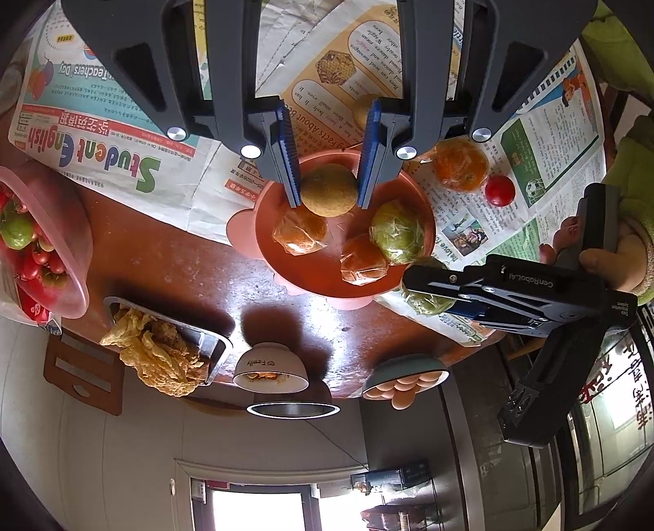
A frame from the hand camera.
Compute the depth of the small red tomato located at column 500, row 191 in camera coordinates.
17.6cm.

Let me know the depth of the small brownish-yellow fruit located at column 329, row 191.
10.7cm.

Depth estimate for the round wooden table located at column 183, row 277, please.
24.5cm.

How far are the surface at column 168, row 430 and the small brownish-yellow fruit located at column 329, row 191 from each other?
120.3cm.

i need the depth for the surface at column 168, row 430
72.8cm.

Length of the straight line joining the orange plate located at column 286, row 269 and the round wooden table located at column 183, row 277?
12.7cm.

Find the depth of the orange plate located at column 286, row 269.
21.8cm.

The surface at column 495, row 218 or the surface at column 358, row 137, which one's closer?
The surface at column 358, row 137.

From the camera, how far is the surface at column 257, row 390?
37.1cm.

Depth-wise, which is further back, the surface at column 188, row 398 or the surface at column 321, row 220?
The surface at column 188, row 398.

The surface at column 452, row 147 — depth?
14.7cm.

